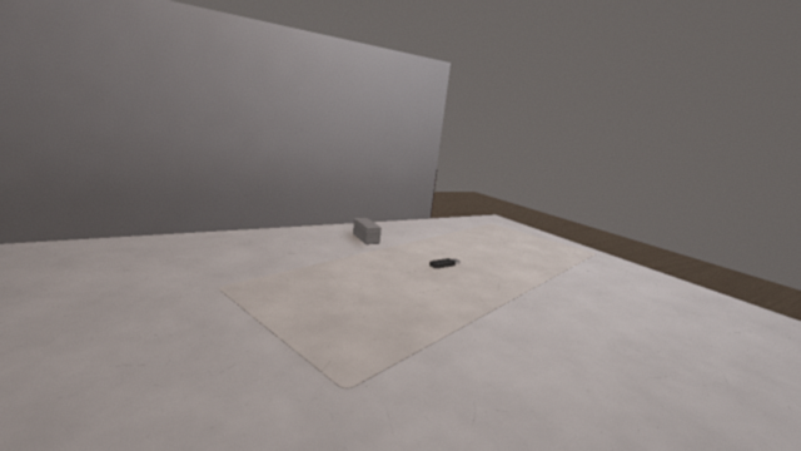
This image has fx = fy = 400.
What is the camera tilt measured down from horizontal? About 15 deg
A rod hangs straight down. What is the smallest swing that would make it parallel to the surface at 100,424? About 90 deg
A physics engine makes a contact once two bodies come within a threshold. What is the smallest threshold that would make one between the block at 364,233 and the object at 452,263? About 11.2 cm
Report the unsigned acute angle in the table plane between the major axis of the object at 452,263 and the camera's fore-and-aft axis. About 54 deg
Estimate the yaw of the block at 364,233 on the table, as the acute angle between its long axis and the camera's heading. About 29 deg
